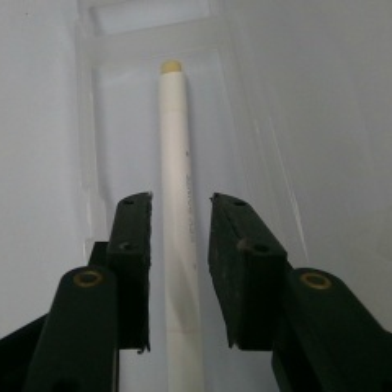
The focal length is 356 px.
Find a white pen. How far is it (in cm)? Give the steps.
Position in the image: (178, 188)
Endpoints: (164, 226), (193, 225)
Size in the image = sqrt((193 - 164)^2 + (226 - 225)^2) = 29 px
Physical size: about 1.2 cm
Distance = focal length * physical size / size in the image = 356 * 1.2 / 29 = 14.7 cm
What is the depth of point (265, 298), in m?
0.07
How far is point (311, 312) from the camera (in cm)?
6.1
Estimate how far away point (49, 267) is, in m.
0.15
